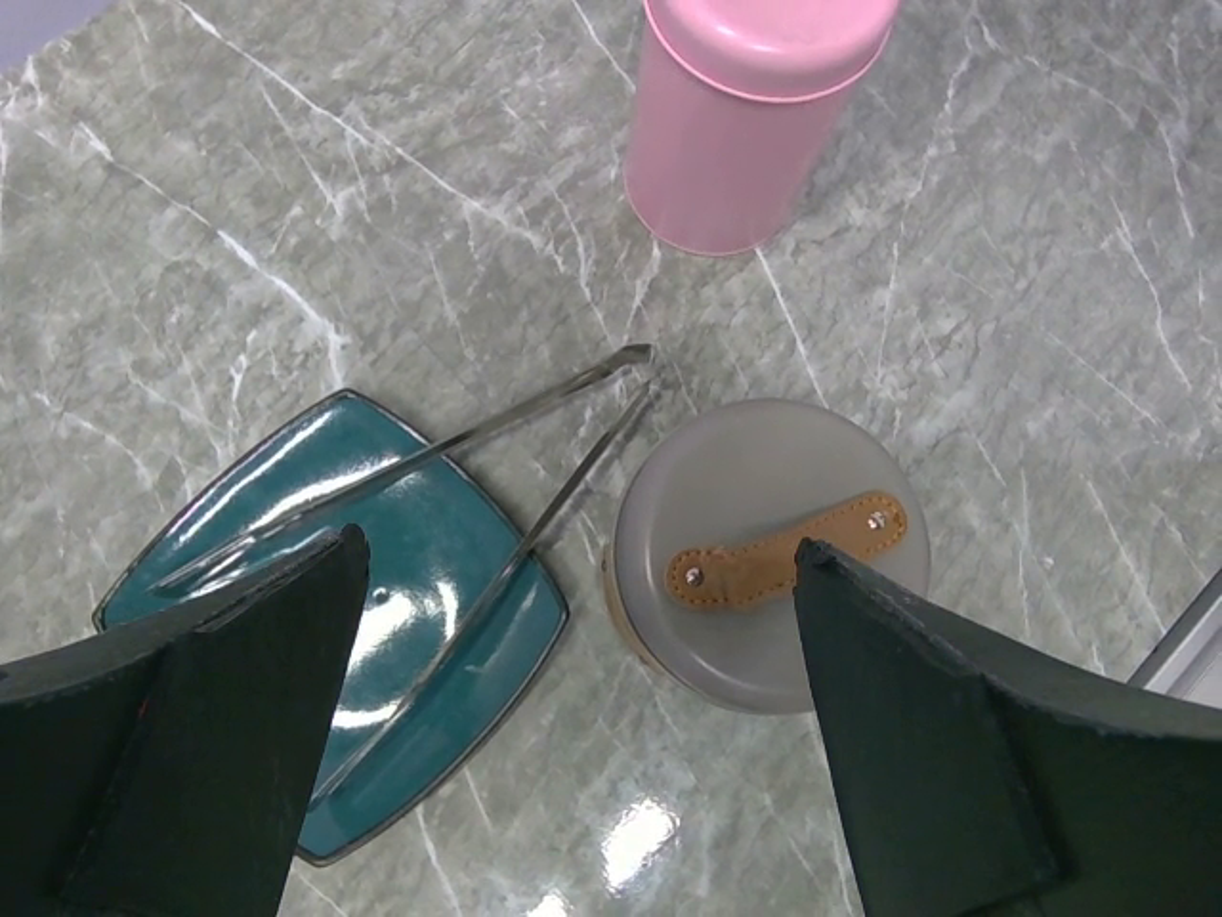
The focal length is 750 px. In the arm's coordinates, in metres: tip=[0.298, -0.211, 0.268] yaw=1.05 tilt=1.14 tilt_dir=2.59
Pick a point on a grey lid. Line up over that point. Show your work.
Grey lid: pixel (749, 469)
Where the gripper would land: (565, 617)
Offset right in the image ≈ 0.059 m
Offset up in the image ≈ 0.041 m
Image right, in the arm's axes = (cos(yaw), sin(yaw)) = (cos(1.05), sin(1.05)) = (0.498, 0.867)
Image up, in the arm's axes = (-sin(yaw), cos(yaw)) = (-0.867, 0.498)
Move = offset right × image right + offset up × image up = 0.059 × (0.498, 0.867) + 0.041 × (-0.867, 0.498) = (-0.006, 0.072) m
Target = tip + move = (0.298, -0.211) + (-0.006, 0.072) = (0.292, -0.139) m
Length of the move = √((-0.006)² + 0.072²) = 0.072 m
Lined up already (within 0.02 m)? 0.072 ≥ 0.02, so no
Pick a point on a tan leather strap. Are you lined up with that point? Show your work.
Tan leather strap: pixel (707, 577)
Where the gripper would land: (565, 617)
Offset right in the image ≈ 0.043 m
Offset up in the image ≈ 0.004 m
Image right, in the arm's axes = (cos(yaw), sin(yaw)) = (cos(1.05), sin(1.05)) = (0.498, 0.867)
Image up, in the arm's axes = (-sin(yaw), cos(yaw)) = (-0.867, 0.498)
Move = offset right × image right + offset up × image up = 0.043 × (0.498, 0.867) + 0.004 × (-0.867, 0.498) = (0.018, 0.039) m
Target = tip + move = (0.298, -0.211) + (0.018, 0.039) = (0.316, -0.172) m
Length of the move = √(0.018² + 0.039²) = 0.043 m
Lined up (within 0.02 m)? 0.043 ≥ 0.02, so no
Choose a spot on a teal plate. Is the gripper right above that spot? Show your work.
Teal plate: pixel (440, 535)
Where the gripper would land: (565, 617)
Offset right in the image ≈ -0.065 m
Offset up in the image ≈ 0.039 m
Image right, in the arm's axes = (cos(yaw), sin(yaw)) = (cos(1.05), sin(1.05)) = (0.498, 0.867)
Image up, in the arm's axes = (-sin(yaw), cos(yaw)) = (-0.867, 0.498)
Move = offset right × image right + offset up × image up = -0.065 × (0.498, 0.867) + 0.039 × (-0.867, 0.498) = (-0.066, -0.037) m
Target = tip + move = (0.298, -0.211) + (-0.066, -0.037) = (0.232, -0.248) m
Length of the move = √((-0.066)² + (-0.037)²) = 0.076 m
Lined up (within 0.02 m)? 0.076 ≥ 0.02, so no
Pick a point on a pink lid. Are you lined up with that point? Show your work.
Pink lid: pixel (760, 48)
Where the gripper would land: (565, 617)
Offset right in the image ≈ 0.069 m
Offset up in the image ≈ 0.213 m
Image right, in the arm's axes = (cos(yaw), sin(yaw)) = (cos(1.05), sin(1.05)) = (0.498, 0.867)
Image up, in the arm's axes = (-sin(yaw), cos(yaw)) = (-0.867, 0.498)
Move = offset right × image right + offset up × image up = 0.069 × (0.498, 0.867) + 0.213 × (-0.867, 0.498) = (-0.150, 0.166) m
Target = tip + move = (0.298, -0.211) + (-0.150, 0.166) = (0.148, -0.045) m
Length of the move = √((-0.150)² + 0.166²) = 0.224 m
Lined up (within 0.02 m)? 0.224 ≥ 0.02, so no
